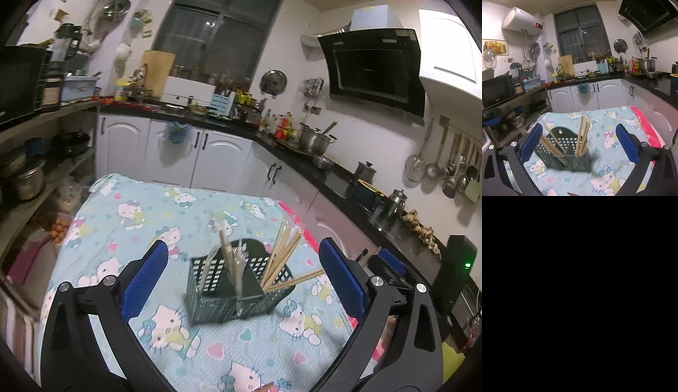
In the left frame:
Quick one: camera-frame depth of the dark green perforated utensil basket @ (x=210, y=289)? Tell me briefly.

About 330 millimeters.

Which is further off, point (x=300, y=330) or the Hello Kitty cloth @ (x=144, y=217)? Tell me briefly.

The Hello Kitty cloth @ (x=144, y=217), it's more distant.

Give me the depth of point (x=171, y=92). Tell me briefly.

Point (x=171, y=92) sits about 1546 millimeters away.

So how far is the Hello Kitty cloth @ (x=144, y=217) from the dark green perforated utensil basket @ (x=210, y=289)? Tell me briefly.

Approximately 286 millimeters.

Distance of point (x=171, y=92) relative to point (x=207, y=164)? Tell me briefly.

Around 861 millimeters, point to point.

